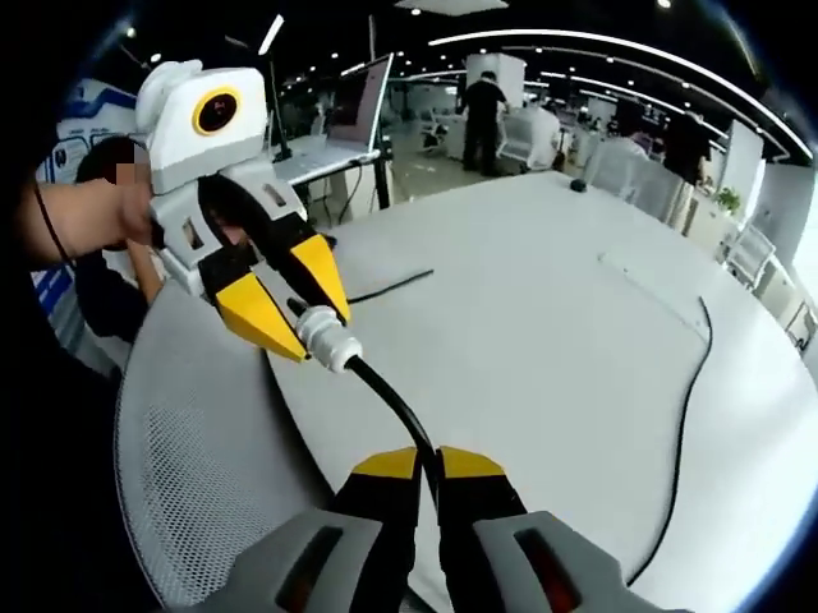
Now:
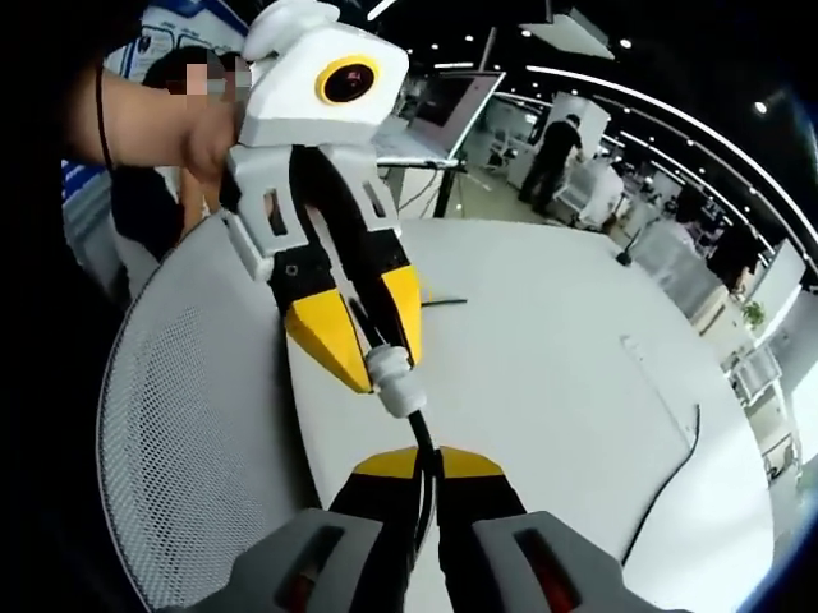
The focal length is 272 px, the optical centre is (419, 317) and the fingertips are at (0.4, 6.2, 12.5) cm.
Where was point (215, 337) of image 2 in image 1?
[205, 386]
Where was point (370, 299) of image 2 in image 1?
[290, 276]
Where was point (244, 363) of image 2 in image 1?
[238, 401]
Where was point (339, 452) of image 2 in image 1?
[346, 453]
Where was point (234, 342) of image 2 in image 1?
[223, 386]
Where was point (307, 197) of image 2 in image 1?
[222, 217]
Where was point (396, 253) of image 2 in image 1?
[302, 228]
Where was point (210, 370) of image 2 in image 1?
[208, 416]
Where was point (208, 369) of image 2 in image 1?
[207, 415]
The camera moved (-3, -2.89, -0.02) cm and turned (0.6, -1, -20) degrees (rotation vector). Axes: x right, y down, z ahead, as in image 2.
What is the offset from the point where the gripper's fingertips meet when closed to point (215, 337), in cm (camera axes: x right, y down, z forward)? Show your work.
In image 1: (205, 386)
Lens distortion: too large to triangulate
Depth ≈ 21.1 cm
Right of the camera ≈ -20.1 cm
Down from the camera ≈ 2.0 cm
Offset = (right, down, depth) - fingertips = (-20.1, 2.0, 21.1) - (0.4, 6.2, 12.5) = (-20.5, -4.2, 8.6) cm
If I closed now, would that point be between the fingertips? no
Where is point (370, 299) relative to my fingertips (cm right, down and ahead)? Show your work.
In image 1: (290, 276)
Lens distortion: too large to triangulate
Depth ≈ 13.1 cm
Right of the camera = (x - centre x) × depth / focal length = (370 - 419) × 13.1 / 272 = -2.4 cm
Down from the camera = (y - centre y) × depth / focal length = (299 - 317) × 13.1 / 272 = -0.9 cm
Offset = (right, down, depth) - fingertips = (-2.4, -0.9, 13.1) - (0.4, 6.2, 12.5) = (-2.8, -7.1, 0.6) cm
If I closed now, would that point be between the fingertips? no
